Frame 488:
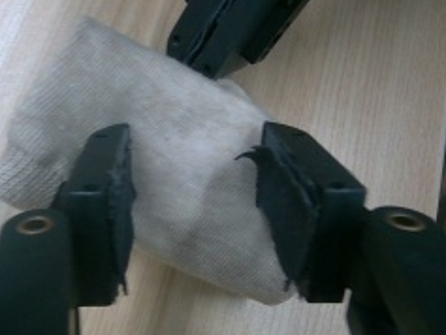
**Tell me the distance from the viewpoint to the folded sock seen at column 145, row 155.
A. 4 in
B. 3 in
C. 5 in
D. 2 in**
A.

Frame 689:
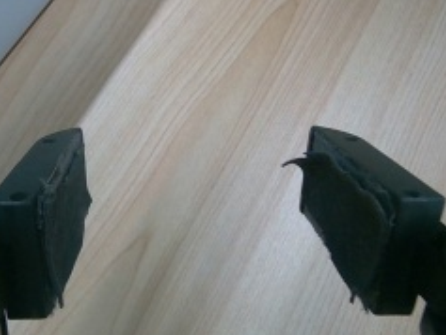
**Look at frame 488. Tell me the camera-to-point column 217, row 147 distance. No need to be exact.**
4 in

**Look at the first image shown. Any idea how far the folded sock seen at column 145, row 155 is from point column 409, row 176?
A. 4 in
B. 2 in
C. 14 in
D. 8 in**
A.

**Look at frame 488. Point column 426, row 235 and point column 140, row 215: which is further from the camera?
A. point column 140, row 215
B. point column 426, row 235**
A.

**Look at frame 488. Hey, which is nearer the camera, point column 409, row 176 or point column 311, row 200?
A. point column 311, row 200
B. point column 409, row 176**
A.

